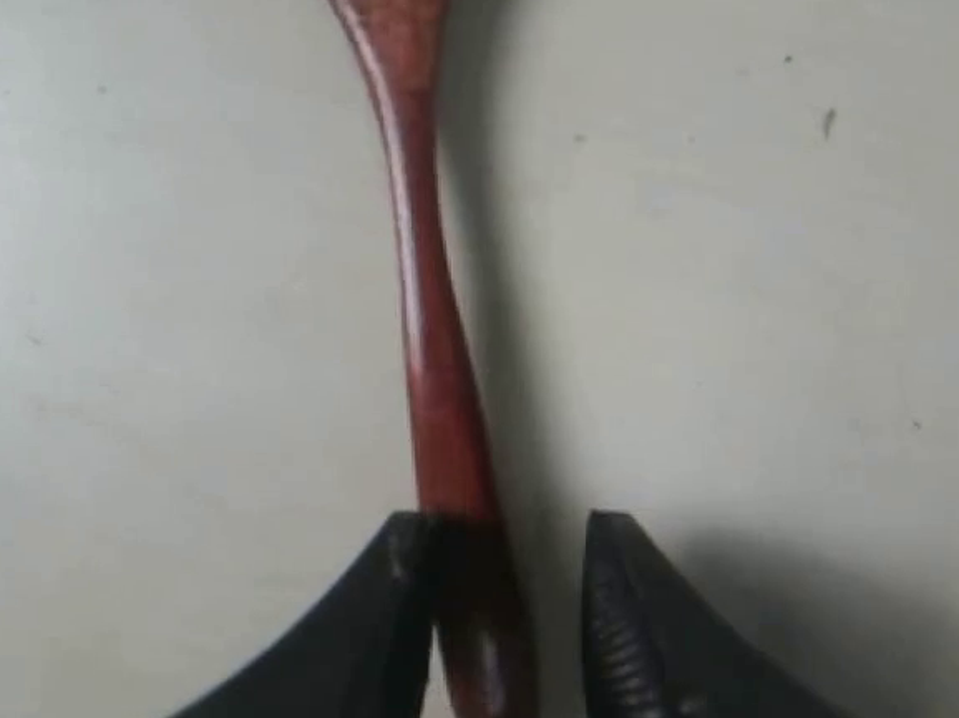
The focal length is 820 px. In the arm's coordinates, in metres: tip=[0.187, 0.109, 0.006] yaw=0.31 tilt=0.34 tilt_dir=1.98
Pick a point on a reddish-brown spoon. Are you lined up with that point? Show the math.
Reddish-brown spoon: pixel (392, 25)
Going straight down, the gripper lands at: (514, 554)
Offset right in the picture ≈ -0.021 m
Offset up in the picture ≈ 0.082 m
Picture right, in the arm's axes = (cos(yaw), sin(yaw)) = (cos(0.31), sin(0.31)) = (0.952, 0.305)
Picture up, in the arm's axes = (-sin(yaw), cos(yaw)) = (-0.305, 0.952)
Move = offset right × picture right + offset up × picture up = -0.021 × (0.952, 0.305) + 0.082 × (-0.305, 0.952) = (-0.045, 0.072) m
Goal = tip + move = (0.187, 0.109) + (-0.045, 0.072) = (0.142, 0.181) m
Length of the move = √((-0.045)² + 0.072²) = 0.085 m
Lined up (within 0.02 m)? 0.085 ≥ 0.02, so no
